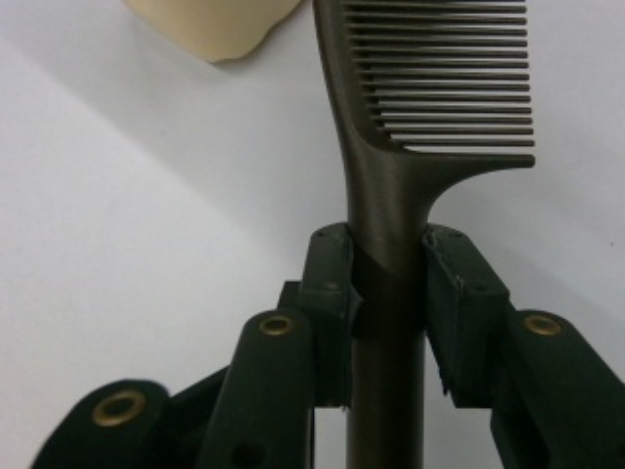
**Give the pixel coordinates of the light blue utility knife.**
no light blue utility knife in this image

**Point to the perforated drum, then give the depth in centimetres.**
not in the image

**I want to know how far the dark comb at (397, 196) is from the camera.**
8.1 cm

